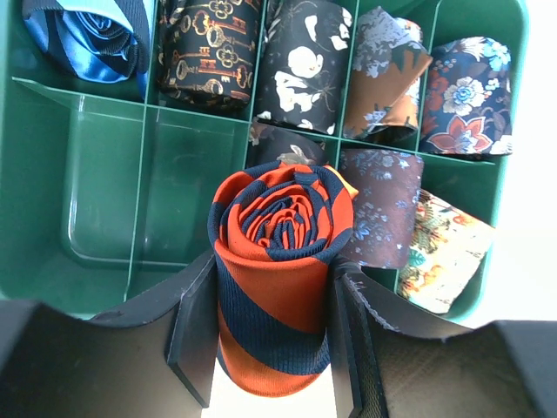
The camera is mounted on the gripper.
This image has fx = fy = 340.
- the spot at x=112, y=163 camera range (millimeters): 243
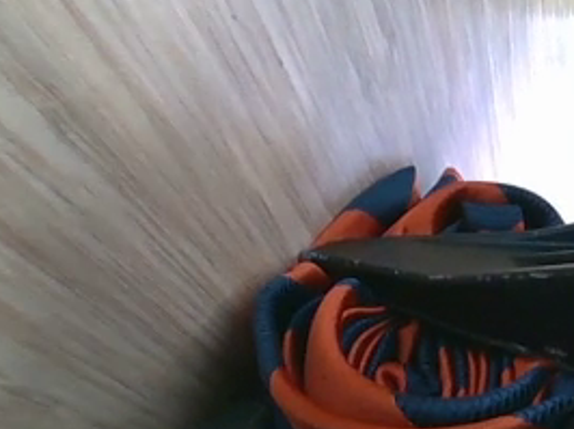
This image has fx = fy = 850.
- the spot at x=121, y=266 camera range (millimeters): 106
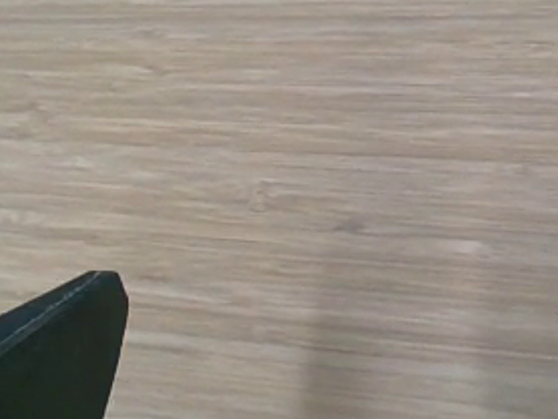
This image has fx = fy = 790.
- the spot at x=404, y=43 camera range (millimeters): 281
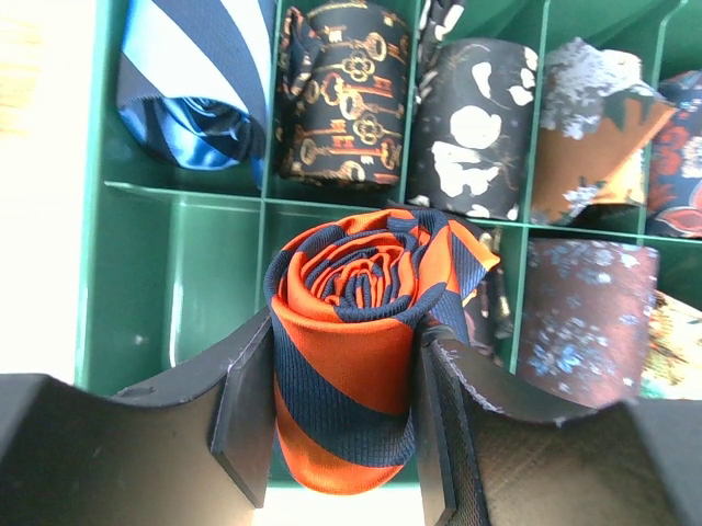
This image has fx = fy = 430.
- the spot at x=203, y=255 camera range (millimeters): 240
